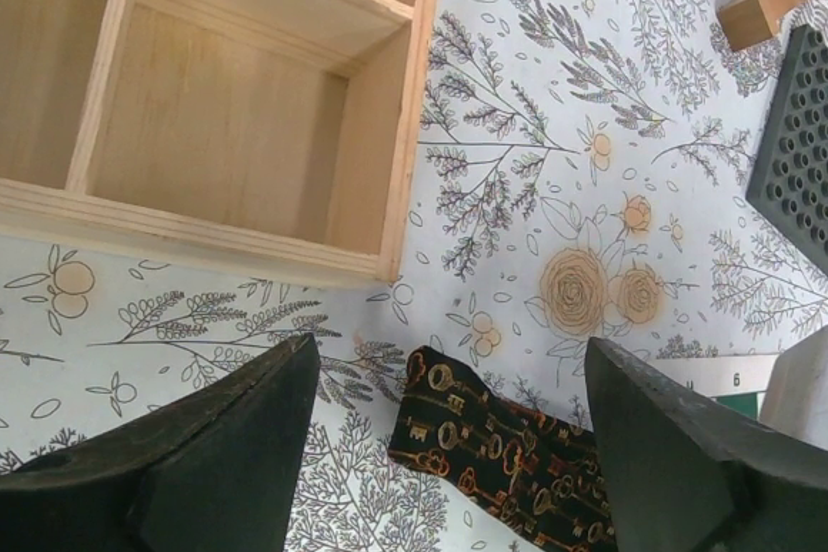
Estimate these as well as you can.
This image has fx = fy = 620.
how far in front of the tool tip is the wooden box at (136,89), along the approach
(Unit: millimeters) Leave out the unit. 81
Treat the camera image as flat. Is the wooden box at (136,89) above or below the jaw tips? Above
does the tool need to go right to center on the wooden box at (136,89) Nope
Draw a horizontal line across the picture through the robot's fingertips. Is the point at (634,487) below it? Yep
